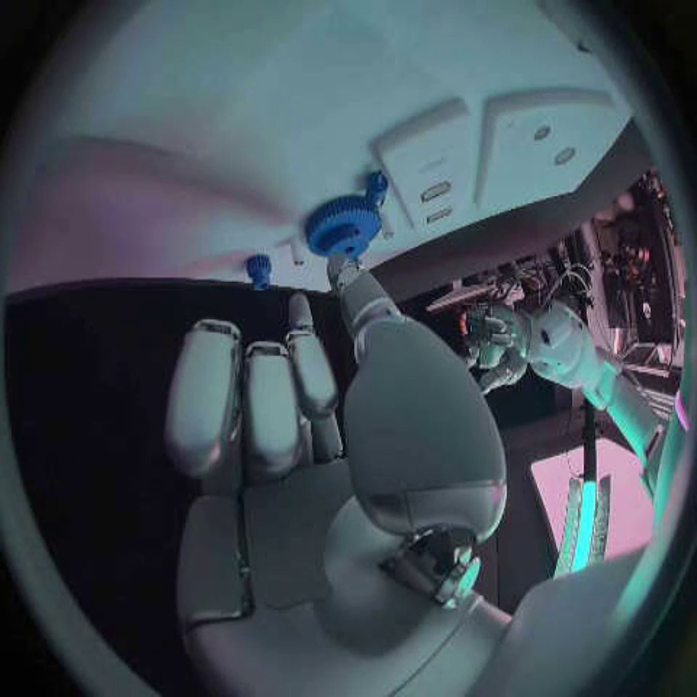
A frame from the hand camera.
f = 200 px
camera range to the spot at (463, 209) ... 0.150 metres
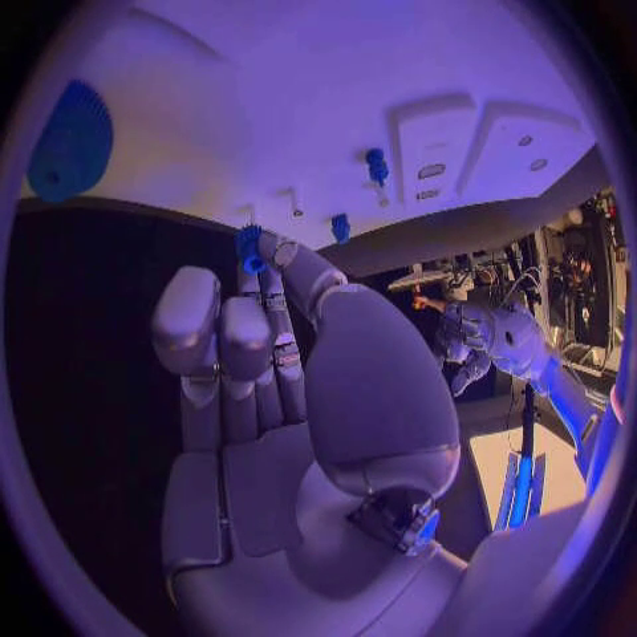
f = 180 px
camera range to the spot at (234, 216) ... 0.146 metres
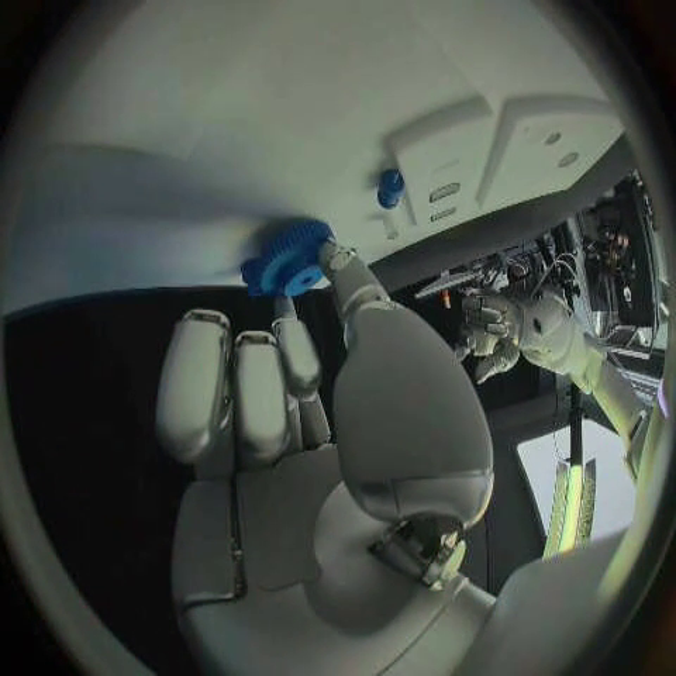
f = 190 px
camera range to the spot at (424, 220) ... 0.140 metres
